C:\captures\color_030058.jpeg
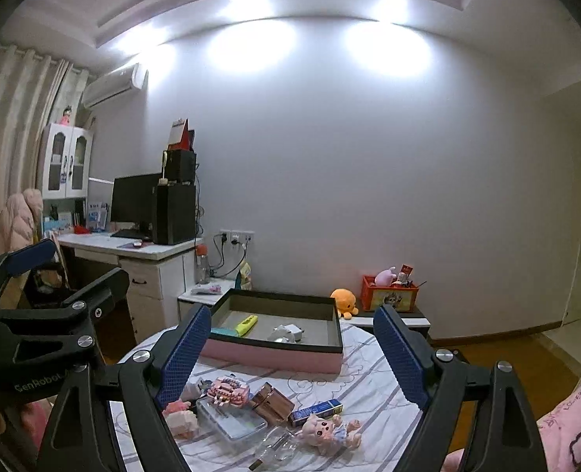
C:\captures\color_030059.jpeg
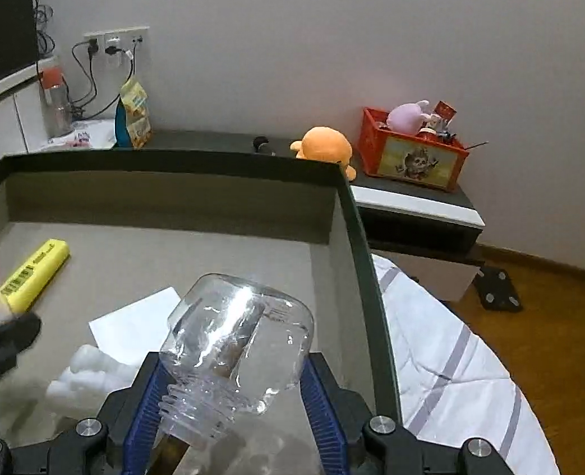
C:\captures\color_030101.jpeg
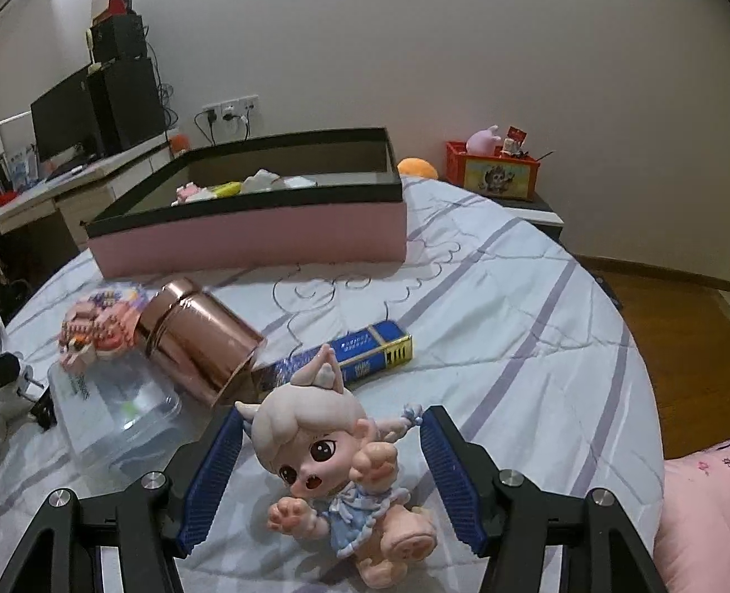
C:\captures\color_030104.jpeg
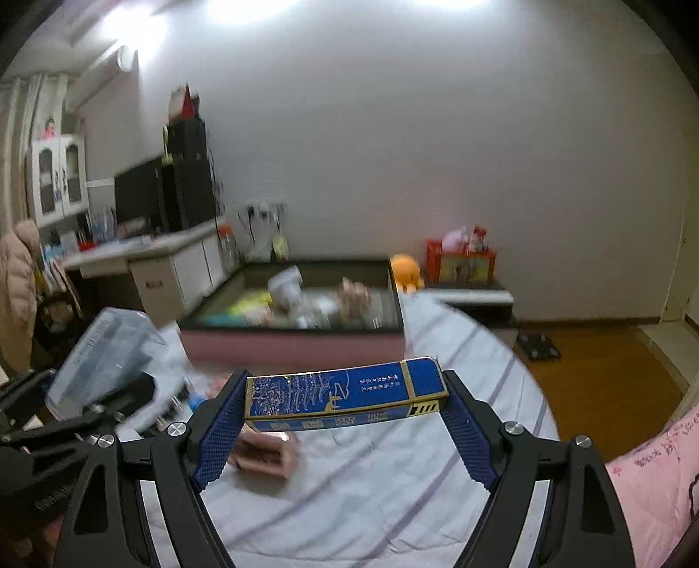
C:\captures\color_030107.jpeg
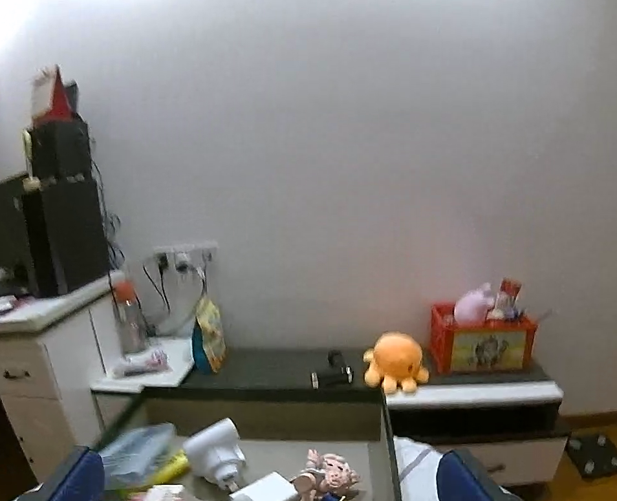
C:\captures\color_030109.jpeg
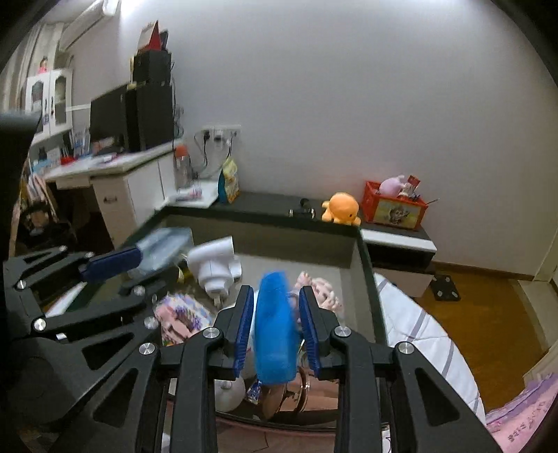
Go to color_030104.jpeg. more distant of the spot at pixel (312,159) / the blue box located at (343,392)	The spot at pixel (312,159).
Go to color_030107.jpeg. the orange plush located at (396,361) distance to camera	1.05m.
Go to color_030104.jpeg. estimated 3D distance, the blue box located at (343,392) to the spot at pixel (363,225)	1.33m.
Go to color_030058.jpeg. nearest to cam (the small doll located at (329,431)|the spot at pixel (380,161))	The small doll located at (329,431).
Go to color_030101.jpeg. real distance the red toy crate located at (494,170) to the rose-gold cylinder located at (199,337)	1.19m.
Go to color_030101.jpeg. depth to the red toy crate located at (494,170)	1.09m.
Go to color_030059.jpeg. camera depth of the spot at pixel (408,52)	0.98m.
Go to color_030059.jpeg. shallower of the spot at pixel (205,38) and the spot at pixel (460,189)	The spot at pixel (205,38).
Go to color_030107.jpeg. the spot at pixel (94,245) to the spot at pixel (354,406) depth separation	0.85m.
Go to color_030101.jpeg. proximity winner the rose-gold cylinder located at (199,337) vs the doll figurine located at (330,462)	The doll figurine.
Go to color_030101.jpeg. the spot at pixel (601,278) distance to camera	1.43m.
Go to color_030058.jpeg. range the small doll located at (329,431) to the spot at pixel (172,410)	0.20m.
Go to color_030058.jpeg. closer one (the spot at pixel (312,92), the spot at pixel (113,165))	The spot at pixel (312,92).
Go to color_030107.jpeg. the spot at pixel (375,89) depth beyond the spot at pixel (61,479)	1.14m.
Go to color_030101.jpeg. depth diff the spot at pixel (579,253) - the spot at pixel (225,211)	1.24m.
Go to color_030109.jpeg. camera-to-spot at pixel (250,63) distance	0.84m.
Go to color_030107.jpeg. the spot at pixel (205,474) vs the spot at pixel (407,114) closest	The spot at pixel (205,474).
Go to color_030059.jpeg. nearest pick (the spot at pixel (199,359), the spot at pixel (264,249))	The spot at pixel (199,359).
